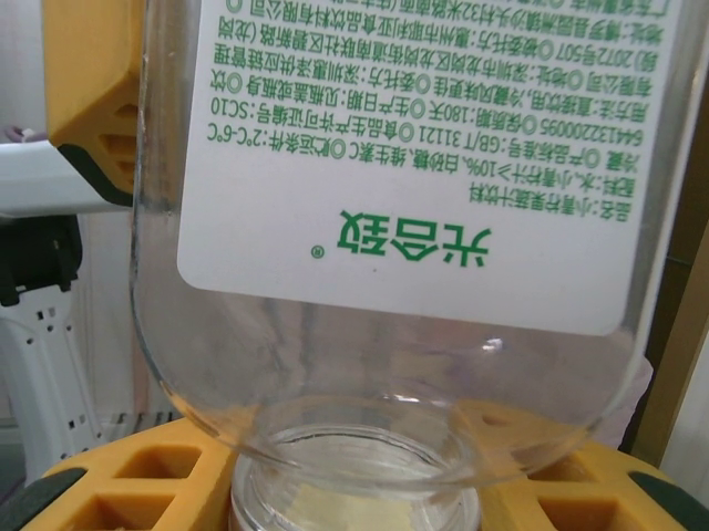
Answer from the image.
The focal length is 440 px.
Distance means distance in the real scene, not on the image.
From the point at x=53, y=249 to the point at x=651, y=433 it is 0.923 m.
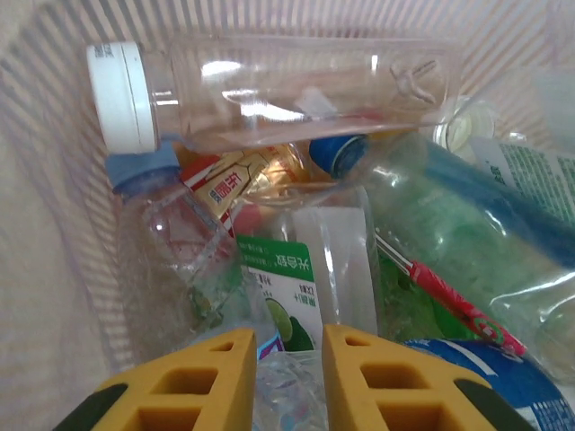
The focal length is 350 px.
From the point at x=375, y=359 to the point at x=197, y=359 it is 0.037 m.
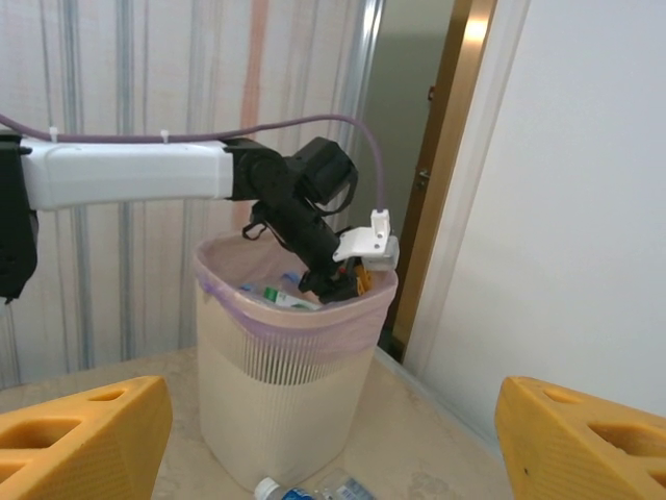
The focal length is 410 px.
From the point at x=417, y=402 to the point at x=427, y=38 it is 2.208 m.
